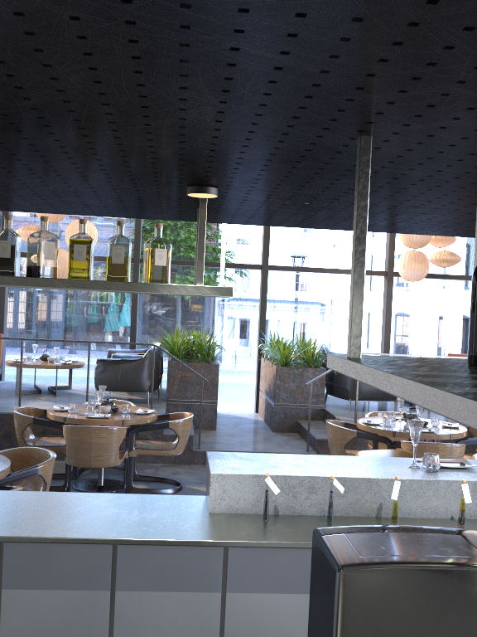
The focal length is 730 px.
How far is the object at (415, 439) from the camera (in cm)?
368.4
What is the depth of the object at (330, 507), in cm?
330.4
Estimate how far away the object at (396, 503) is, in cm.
333.5
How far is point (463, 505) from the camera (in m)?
3.317
